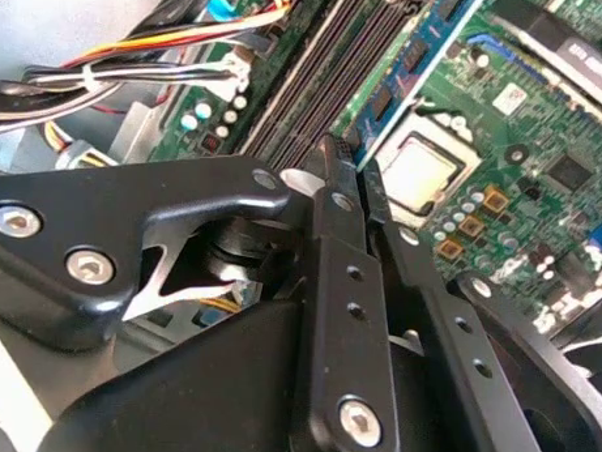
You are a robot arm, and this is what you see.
Question: Measure how far pixel (x=12, y=294) and pixel (x=97, y=290) are from each other. In cm, please.
Answer: 1.1 cm

Question: Measure how far pixel (x=216, y=203) and pixel (x=485, y=316) are from each other. In cm, please.
Answer: 6.3 cm

Question: Measure how far pixel (x=45, y=106) and pixel (x=212, y=425) are from each other. In cm, please.
Answer: 17.3 cm

Question: Of pixel (x=58, y=367) and pixel (x=216, y=203), which one is farther from the camera?
Answer: pixel (x=216, y=203)

Question: How far back from the lens is pixel (x=212, y=425)? In cm, please.
Answer: 6.5 cm

